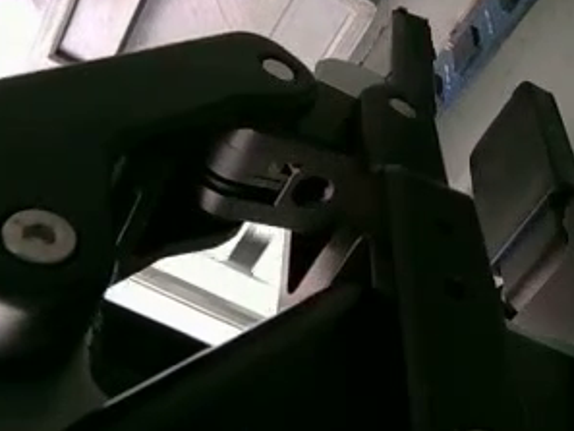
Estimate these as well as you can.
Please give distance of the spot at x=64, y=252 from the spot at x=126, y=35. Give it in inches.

approximately 4.9 inches

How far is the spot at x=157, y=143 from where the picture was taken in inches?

approximately 3.7 inches

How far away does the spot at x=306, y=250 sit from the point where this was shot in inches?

approximately 4.6 inches

